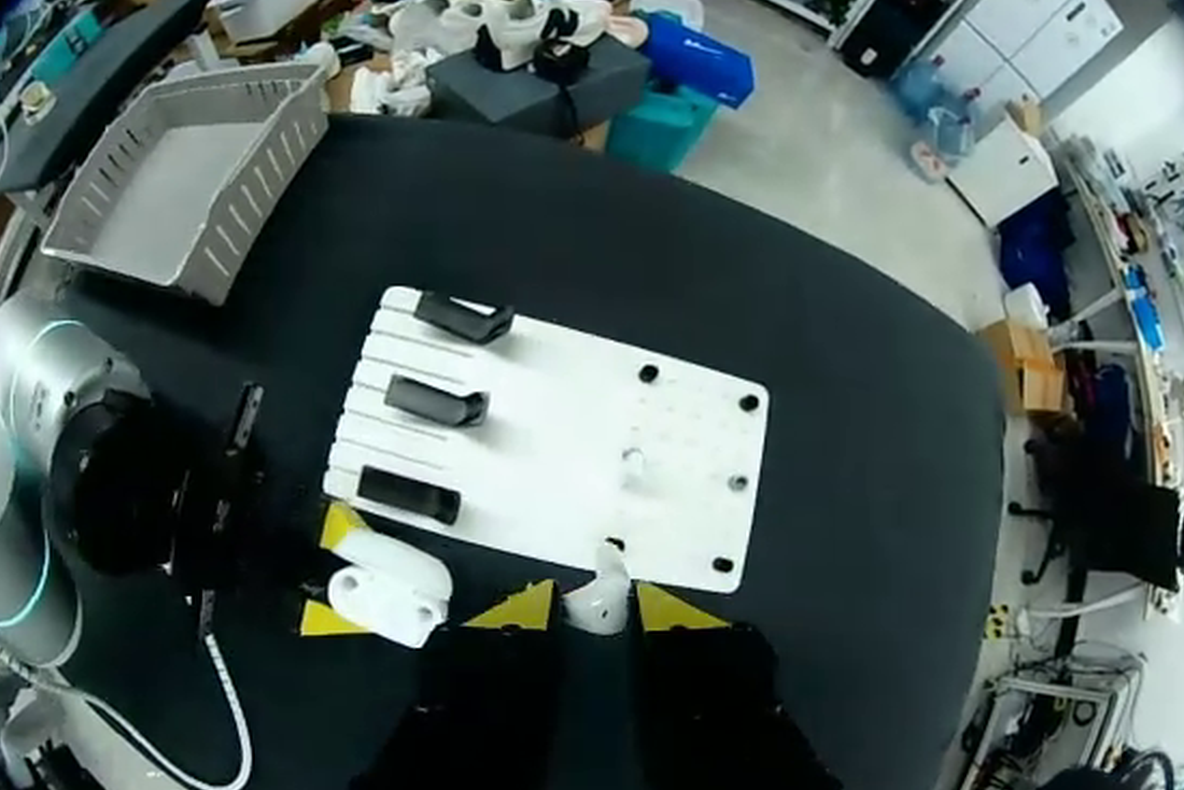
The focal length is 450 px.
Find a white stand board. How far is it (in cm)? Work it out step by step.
Position in the image: (584, 455)
Edges: (525, 554), (584, 334)
Size in the image = sqrt((584 - 525)**2 + (554 - 334)**2) = 228 px
True size ~ 15.6 cm
Depth = focal length * true size / size in the image = 450 * 15.6 / 228 = 30.8 cm
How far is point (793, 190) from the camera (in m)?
1.43
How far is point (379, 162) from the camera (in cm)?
33.1
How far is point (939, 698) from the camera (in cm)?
32.0
